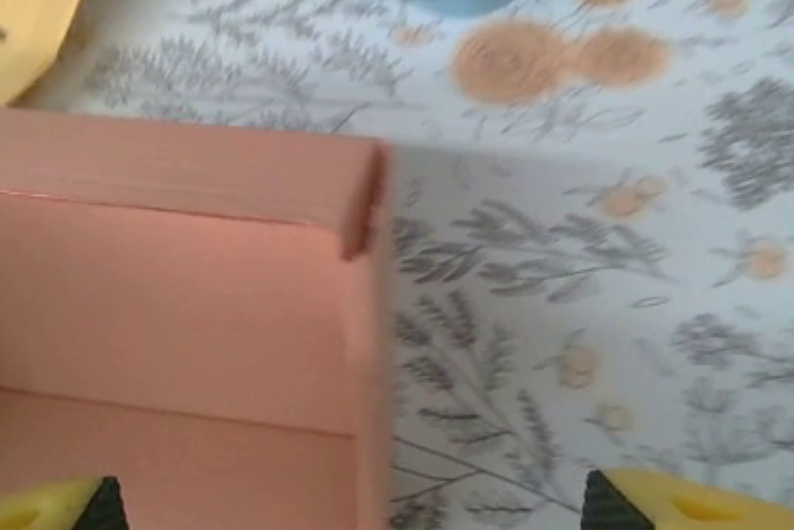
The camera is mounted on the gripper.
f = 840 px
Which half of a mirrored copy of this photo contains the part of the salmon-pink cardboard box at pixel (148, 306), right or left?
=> right
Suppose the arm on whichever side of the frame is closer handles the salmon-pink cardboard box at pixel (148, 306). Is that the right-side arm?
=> no
